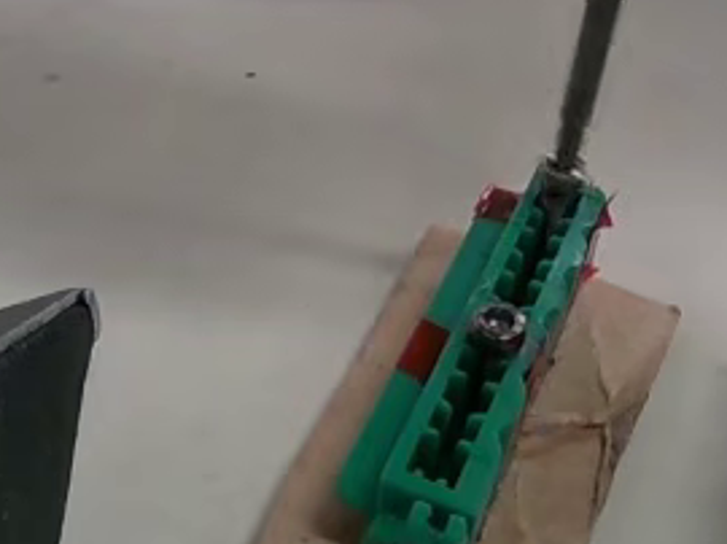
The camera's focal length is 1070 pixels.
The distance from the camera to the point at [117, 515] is 0.10 m.
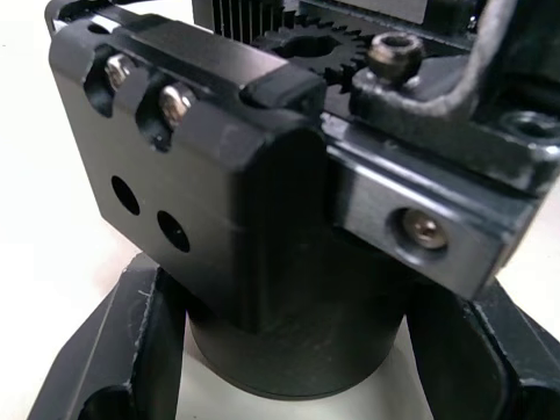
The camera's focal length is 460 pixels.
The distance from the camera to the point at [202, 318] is 0.08 m.
